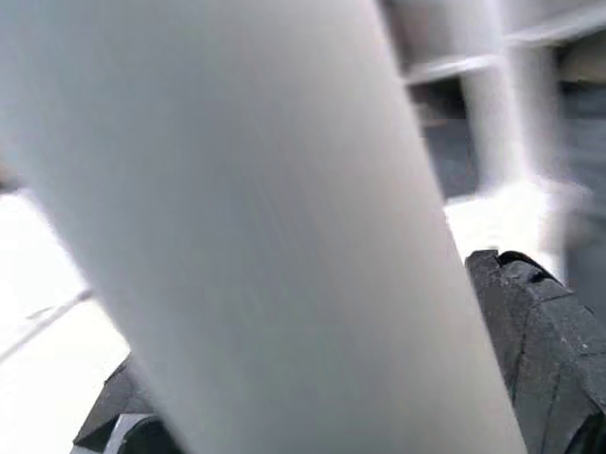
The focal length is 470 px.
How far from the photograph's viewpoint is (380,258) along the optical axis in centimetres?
5.2

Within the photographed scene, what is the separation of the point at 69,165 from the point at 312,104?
0.027 meters

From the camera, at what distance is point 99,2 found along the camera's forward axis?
44 millimetres

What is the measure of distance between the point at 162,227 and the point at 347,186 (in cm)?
2.0

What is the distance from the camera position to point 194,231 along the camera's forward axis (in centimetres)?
4.9

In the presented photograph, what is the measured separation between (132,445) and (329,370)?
29mm

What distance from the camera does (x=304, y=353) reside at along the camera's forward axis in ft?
0.171

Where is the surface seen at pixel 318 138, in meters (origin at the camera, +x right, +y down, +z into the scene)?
(0.002, -0.009, 0.049)

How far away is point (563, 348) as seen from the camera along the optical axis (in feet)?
0.200

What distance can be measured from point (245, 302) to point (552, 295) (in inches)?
1.90

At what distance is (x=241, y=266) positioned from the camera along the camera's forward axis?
5.0 cm

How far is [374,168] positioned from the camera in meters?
0.053

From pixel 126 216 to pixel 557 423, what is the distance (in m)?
0.061

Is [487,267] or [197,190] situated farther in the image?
[487,267]

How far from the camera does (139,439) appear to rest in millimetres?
61

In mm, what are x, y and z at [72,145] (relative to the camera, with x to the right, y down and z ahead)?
(-24, -9, 50)

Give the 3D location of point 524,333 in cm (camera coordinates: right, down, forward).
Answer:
(3.4, 1.6, 7.0)

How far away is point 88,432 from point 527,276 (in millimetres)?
74

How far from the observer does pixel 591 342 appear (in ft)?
0.203

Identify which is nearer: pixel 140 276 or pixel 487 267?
pixel 140 276
